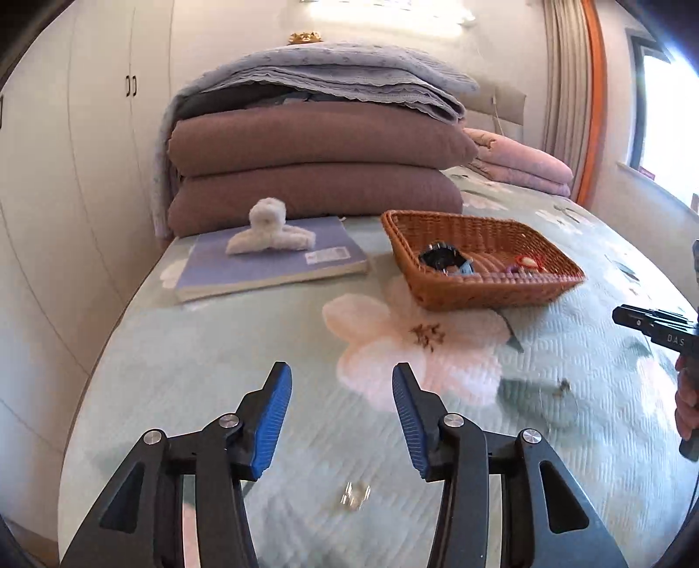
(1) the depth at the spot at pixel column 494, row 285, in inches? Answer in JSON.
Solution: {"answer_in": 9.8}
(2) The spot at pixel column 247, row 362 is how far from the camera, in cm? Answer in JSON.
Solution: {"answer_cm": 24.3}
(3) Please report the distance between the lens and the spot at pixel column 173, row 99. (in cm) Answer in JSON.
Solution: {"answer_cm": 35.0}
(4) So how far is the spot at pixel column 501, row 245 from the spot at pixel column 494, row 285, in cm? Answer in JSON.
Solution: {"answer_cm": 21.9}
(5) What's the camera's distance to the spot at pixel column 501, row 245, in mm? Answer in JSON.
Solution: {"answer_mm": 413}
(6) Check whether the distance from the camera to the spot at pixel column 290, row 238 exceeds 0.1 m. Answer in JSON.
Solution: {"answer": true}
